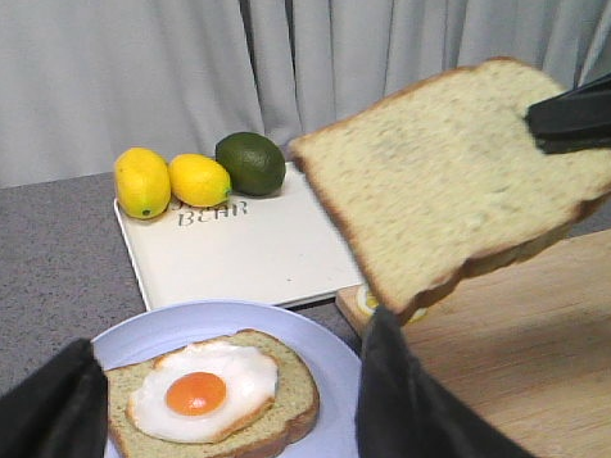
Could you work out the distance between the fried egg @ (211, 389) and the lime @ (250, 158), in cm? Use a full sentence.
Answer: The fried egg @ (211, 389) and the lime @ (250, 158) sit about 33.6 cm from each other.
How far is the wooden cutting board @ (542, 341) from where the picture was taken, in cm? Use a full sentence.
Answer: From the lens, the wooden cutting board @ (542, 341) is about 47.5 cm away.
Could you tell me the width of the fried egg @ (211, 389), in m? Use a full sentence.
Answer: Side to side, the width of the fried egg @ (211, 389) is about 0.095 m.
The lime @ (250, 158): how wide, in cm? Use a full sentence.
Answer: The real width of the lime @ (250, 158) is roughly 6.1 cm.
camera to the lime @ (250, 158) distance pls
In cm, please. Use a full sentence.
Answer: The lime @ (250, 158) appears at a camera distance of 69.1 cm.
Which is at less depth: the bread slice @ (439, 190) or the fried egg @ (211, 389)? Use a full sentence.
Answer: Looking at the bread slice @ (439, 190) and the fried egg @ (211, 389), what sits nearer the lens is the bread slice.
